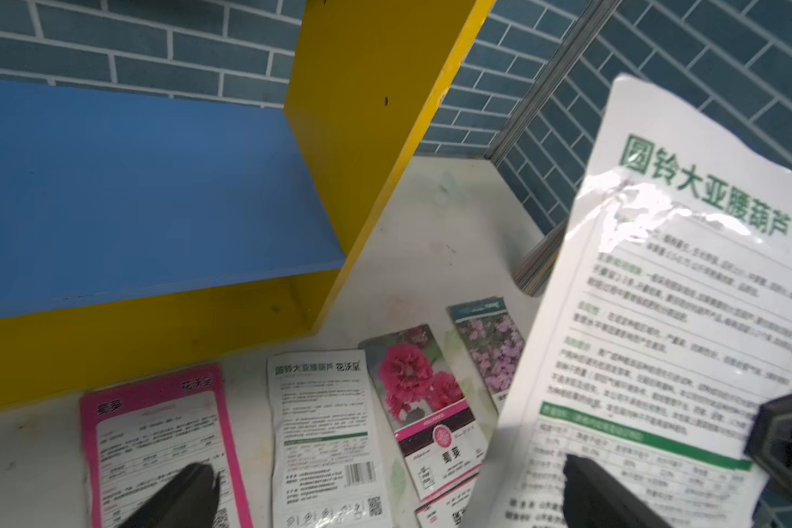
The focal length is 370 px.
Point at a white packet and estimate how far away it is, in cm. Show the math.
Location: (329, 481)
Edges: (274, 456), (377, 448)
Size in pixels = √((377 − 274)² + (456 − 448)²) = 103 px
Physical size ≈ 10.6 cm
Depth = focal length × physical size / size in pixels = 370 × 10.6 / 103 = 38.1 cm
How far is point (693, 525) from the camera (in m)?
0.124
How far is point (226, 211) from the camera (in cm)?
30.5
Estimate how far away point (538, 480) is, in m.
0.110
